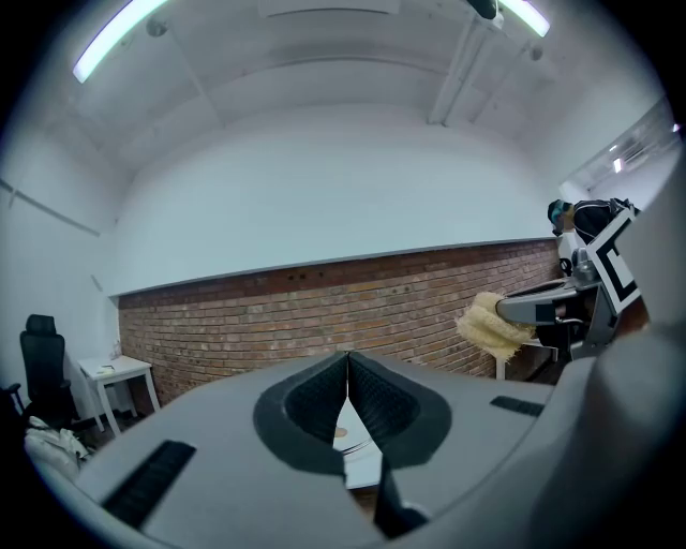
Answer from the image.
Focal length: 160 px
Q: How far is the point at column 441, row 381 from me, looking through this camera? A rough figure will do. Write numbers in words.
A: Sixty-two millimetres
Q: Estimate the camera's range to the spot near column 491, row 321. A rough figure will do. Write numbers in words.
A: One hundred sixty-four millimetres
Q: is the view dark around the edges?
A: Yes, the wide-angle view has black, cut-off corners.
Q: From the camera, how far is the point at column 294, row 189? A rough figure will do. Write numbers in words.
A: Nine hundred fifty-one millimetres
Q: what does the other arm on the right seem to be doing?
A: holding up a fuzzy yellow item
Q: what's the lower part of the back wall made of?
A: It looks like reddish-brown brick.
Q: Distance, the spot near column 491, row 321 to the point at column 277, row 337? A rough figure will do. Write numbers in words.
A: One thousand eighteen millimetres
